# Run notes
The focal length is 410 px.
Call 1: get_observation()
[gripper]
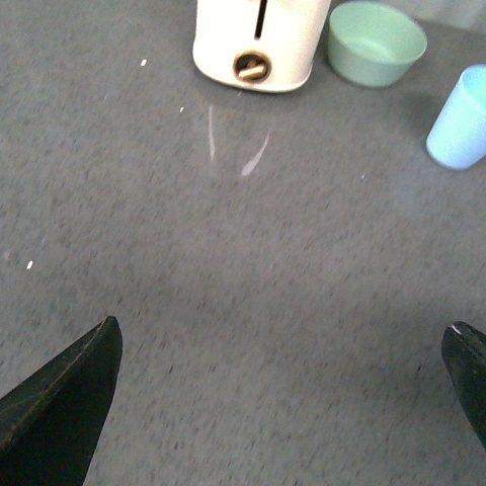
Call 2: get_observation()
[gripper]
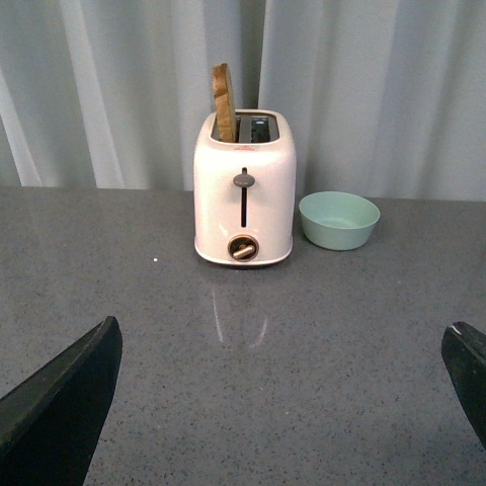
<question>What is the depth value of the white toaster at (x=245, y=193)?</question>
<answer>0.469 metres</answer>
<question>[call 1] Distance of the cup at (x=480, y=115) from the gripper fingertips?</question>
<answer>0.371 metres</answer>
